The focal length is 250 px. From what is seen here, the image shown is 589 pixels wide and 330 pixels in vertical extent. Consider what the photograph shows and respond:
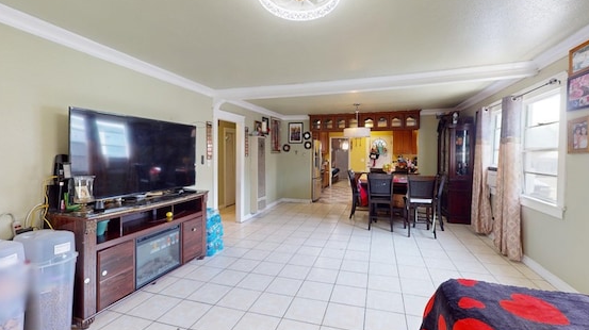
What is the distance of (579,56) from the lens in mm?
2055

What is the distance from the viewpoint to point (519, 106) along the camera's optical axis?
2990mm

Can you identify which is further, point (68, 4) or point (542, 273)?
point (542, 273)

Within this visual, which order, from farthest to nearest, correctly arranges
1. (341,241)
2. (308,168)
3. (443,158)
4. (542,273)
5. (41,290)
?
(308,168)
(443,158)
(341,241)
(542,273)
(41,290)

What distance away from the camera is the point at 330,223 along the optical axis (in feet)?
16.0

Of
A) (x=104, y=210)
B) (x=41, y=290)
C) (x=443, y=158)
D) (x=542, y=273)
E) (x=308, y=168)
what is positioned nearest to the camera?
(x=41, y=290)

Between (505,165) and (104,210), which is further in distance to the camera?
(505,165)

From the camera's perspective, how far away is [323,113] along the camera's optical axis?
20.5ft

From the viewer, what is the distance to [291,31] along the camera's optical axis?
6.85 feet

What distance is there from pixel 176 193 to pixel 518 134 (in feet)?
13.8

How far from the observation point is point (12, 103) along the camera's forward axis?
6.32ft

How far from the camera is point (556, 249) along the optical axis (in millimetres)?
2431

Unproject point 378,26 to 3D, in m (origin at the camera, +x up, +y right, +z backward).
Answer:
(1.11, 0.68, -1.97)

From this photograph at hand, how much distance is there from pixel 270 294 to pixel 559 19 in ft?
10.8

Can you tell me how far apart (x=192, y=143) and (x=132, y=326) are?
6.57 feet

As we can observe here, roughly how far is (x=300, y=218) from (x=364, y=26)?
12.9ft

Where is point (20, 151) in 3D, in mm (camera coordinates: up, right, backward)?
(104, -2053, -1985)

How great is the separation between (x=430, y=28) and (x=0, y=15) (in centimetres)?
316

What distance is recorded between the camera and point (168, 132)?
9.67ft

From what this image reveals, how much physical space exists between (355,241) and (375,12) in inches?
122

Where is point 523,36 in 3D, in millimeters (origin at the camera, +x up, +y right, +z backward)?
(1117, 1994, -2095)

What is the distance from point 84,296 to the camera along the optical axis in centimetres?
197

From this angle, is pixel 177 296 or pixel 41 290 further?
pixel 177 296
